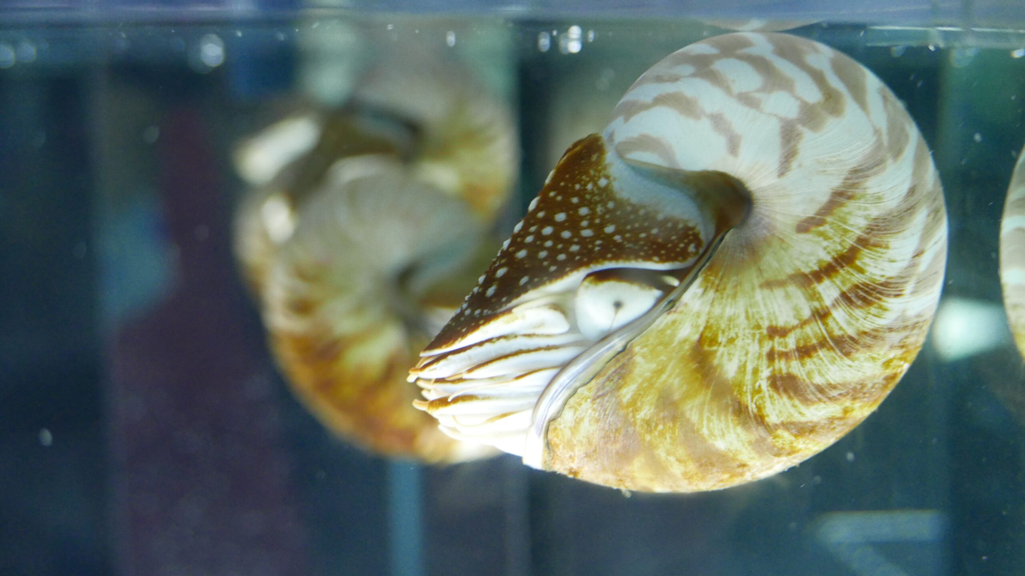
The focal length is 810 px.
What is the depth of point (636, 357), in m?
0.264
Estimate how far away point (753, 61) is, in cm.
26.9
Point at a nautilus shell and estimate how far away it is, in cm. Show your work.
Location: (705, 279)
Edge pixels: (467, 439), (910, 123)
Span in the image = sqrt((910 - 467)^2 + (439 - 123)^2) = 544 px
Real span: about 18.0 cm
Distance = focal length * real span / span in the image = 810 * 18.0 / 544 = 26.8 cm
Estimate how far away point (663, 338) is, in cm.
26.7
